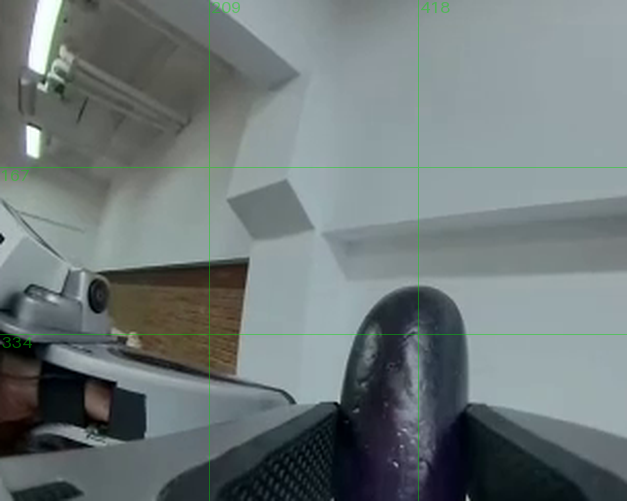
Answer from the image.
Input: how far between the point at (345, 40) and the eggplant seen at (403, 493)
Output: Somewhere around 182.3cm.
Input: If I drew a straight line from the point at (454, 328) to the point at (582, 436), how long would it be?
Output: Around 5.6cm.
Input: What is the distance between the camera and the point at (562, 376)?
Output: About 61.4cm from the camera.
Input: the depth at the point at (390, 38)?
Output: It's 121.7cm away.
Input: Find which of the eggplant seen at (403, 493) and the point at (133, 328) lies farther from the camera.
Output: The point at (133, 328) is the more distant one.
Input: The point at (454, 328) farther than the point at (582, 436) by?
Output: It's 4.9cm deeper.
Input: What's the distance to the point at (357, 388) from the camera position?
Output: About 10.3cm from the camera.
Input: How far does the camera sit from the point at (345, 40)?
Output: Estimated at 146.4cm.
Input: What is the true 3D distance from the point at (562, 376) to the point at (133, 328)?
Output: Just about 384.5cm.
